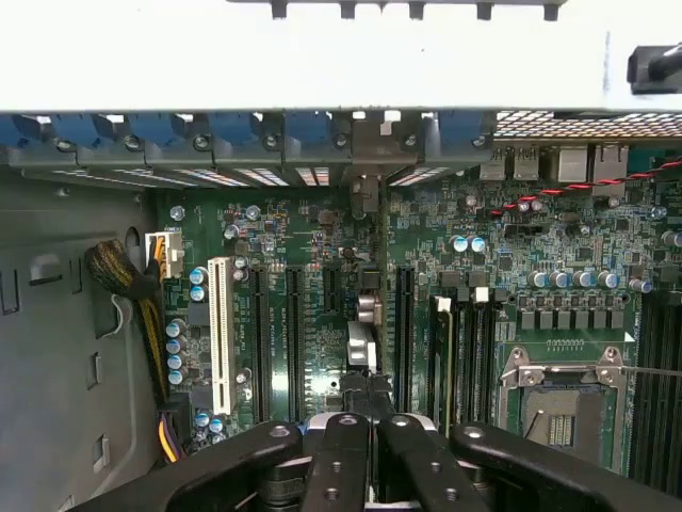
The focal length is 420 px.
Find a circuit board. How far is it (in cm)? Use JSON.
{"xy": [503, 314], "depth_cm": 24.1}
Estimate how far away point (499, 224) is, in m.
0.236
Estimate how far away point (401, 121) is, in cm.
12.2
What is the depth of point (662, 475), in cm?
25.2
